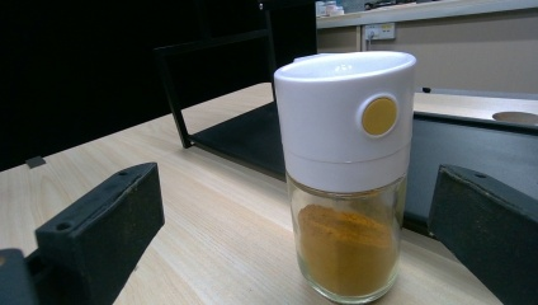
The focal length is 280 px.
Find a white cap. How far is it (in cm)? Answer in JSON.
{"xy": [347, 92], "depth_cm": 9.4}
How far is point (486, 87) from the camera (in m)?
1.302
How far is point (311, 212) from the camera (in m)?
0.126
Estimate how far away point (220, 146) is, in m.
0.334
